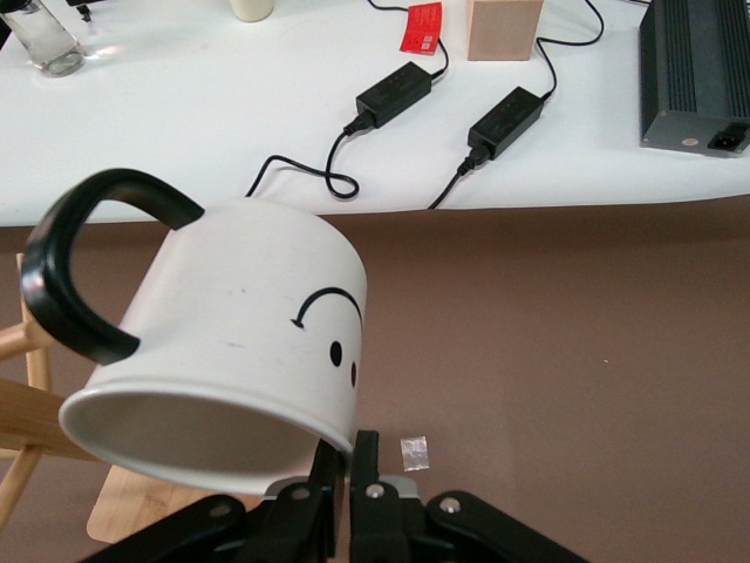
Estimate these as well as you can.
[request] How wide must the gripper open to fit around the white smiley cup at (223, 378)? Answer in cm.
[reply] 9.7 centimetres
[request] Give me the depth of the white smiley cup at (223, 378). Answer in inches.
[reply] 4.8 inches
